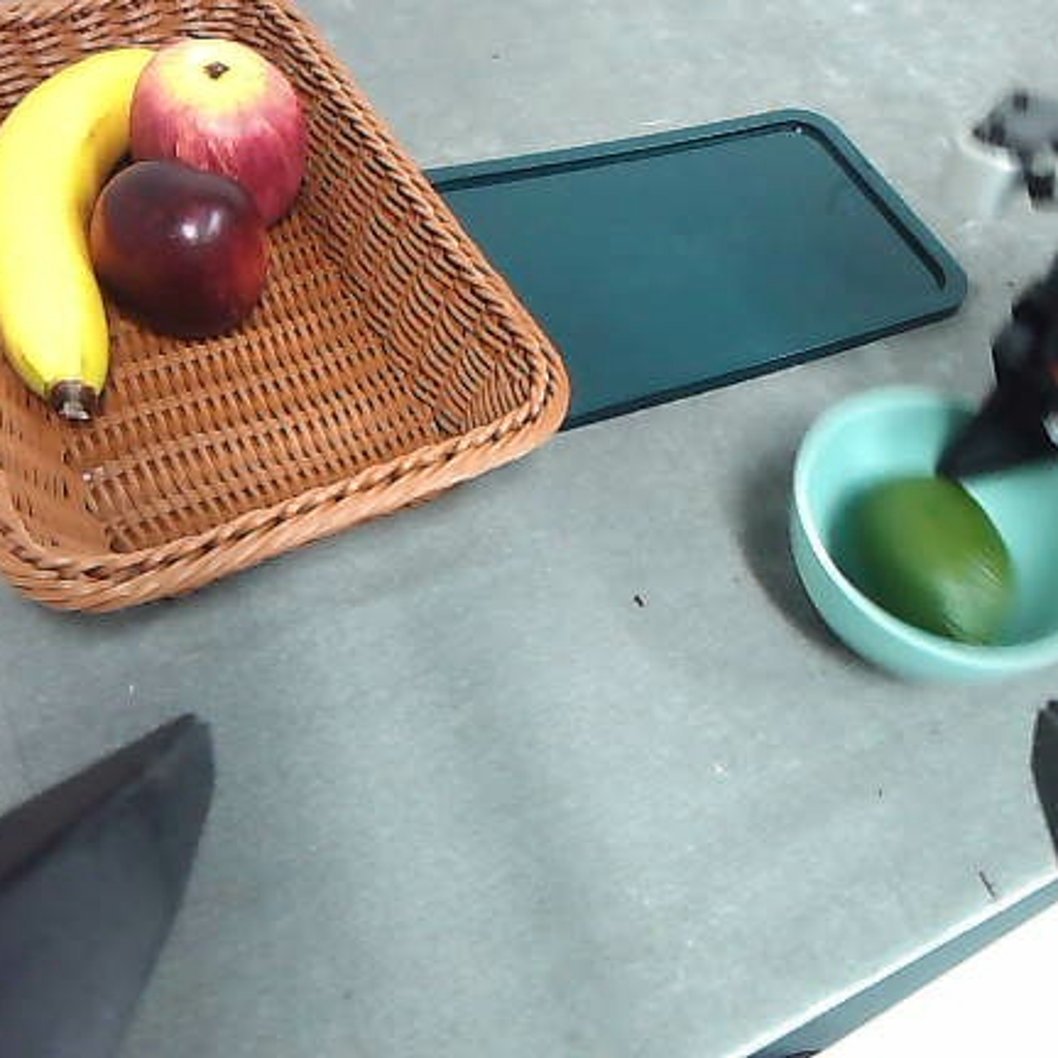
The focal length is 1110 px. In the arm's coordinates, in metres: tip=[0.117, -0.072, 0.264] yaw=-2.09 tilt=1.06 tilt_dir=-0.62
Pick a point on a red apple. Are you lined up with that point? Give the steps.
Red apple: at (221, 108)
Going straight down, the gripper lands: below the picture
Offset right in the picture ≈ -0.131 m
Offset up in the picture ≈ 0.327 m
Picture right, in the arm's axes = (cos(yaw), sin(yaw)) = (cos(-2.09), sin(-2.09)) = (-0.496, -0.868)
Picture up, in the arm's axes = (-sin(yaw), cos(yaw)) = (0.868, -0.496)
Move = offset right × picture right + offset up × picture up = -0.131 × (-0.496, -0.868) + 0.327 × (0.868, -0.496) = (0.349, -0.048) m
New position = tip + move = (0.117, -0.072) + (0.349, -0.048) = (0.466, -0.120) m
Length of the move = √(0.349² + (-0.048)²) = 0.352 m
Lined up (within 0.02 m)? 0.352 ≥ 0.02, so no
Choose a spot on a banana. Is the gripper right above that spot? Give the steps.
Banana: at (37, 211)
Going straight down, the gripper lands: below the picture
Offset right in the picture ≈ -0.187 m
Offset up in the picture ≈ 0.281 m
Picture right, in the arm's axes = (cos(yaw), sin(yaw)) = (cos(-2.09), sin(-2.09)) = (-0.496, -0.868)
Picture up, in the arm's axes = (-sin(yaw), cos(yaw)) = (0.868, -0.496)
Move = offset right × picture right + offset up × picture up = -0.187 × (-0.496, -0.868) + 0.281 × (0.868, -0.496) = (0.337, 0.023) m
New position = tip + move = (0.117, -0.072) + (0.337, 0.023) = (0.454, -0.049) m
Length of the move = √(0.337² + 0.023²) = 0.338 m
Lined up (within 0.02 m)? 0.338 ≥ 0.02, so no
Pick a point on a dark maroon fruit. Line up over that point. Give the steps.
Dark maroon fruit: at (175, 236)
Going straight down, the gripper lands: below the picture
Offset right in the picture ≈ -0.135 m
Offset up in the picture ≈ 0.268 m
Picture right, in the arm's axes = (cos(yaw), sin(yaw)) = (cos(-2.09), sin(-2.09)) = (-0.496, -0.868)
Picture up, in the arm's axes = (-sin(yaw), cos(yaw)) = (0.868, -0.496)
Move = offset right × picture right + offset up × picture up = -0.135 × (-0.496, -0.868) + 0.268 × (0.868, -0.496) = (0.300, -0.016) m
New position = tip + move = (0.117, -0.072) + (0.300, -0.016) = (0.417, -0.088) m
Length of the move = √(0.300² + (-0.016)²) = 0.300 m
Already lined up (within 0.02 m)? 0.300 ≥ 0.02, so no
